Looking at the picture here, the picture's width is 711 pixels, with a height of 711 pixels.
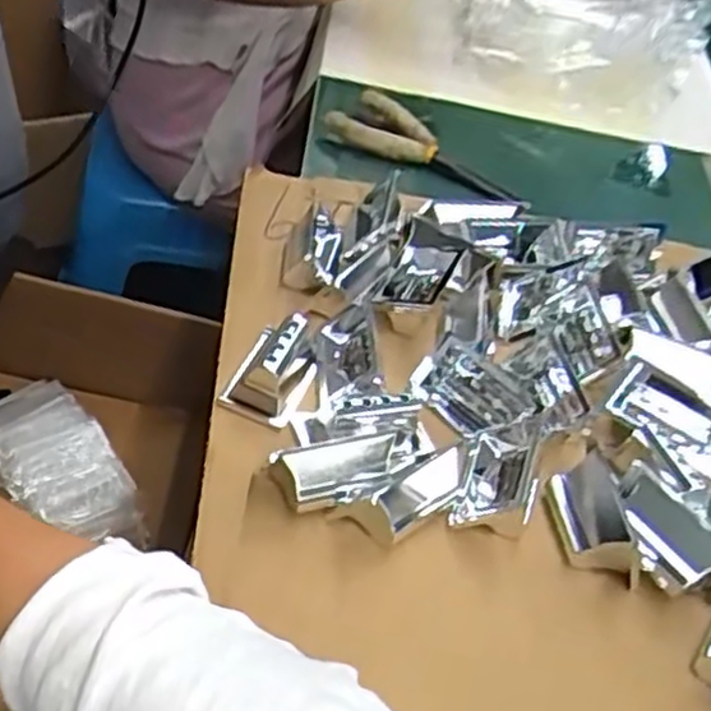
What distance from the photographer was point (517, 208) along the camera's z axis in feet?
1.877

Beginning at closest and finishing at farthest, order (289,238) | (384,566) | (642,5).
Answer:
(384,566), (289,238), (642,5)

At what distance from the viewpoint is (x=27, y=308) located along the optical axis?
2.578 feet

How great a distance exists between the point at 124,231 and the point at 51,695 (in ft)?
3.050

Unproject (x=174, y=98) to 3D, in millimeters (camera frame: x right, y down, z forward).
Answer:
(-210, -280, 988)

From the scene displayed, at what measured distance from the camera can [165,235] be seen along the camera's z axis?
3.455ft

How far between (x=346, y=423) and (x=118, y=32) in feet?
2.394

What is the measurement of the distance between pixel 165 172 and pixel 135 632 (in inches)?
33.73

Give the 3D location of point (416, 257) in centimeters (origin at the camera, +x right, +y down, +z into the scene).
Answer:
(3.0, -5.3, 53.3)

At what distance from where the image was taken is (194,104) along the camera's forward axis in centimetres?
98.8

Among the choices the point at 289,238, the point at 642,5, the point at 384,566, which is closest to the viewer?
the point at 384,566

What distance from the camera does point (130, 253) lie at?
1.087m

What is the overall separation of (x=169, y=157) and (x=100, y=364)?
0.288 metres

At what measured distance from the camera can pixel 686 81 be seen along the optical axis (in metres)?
0.816

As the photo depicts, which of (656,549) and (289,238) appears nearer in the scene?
(656,549)

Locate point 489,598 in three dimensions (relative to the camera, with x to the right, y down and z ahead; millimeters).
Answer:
(58, 110, 387)

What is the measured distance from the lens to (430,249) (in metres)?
0.528

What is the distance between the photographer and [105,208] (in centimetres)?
105.9

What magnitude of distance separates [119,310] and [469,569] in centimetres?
48.8

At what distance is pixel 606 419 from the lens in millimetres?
481

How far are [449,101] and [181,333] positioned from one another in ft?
0.928
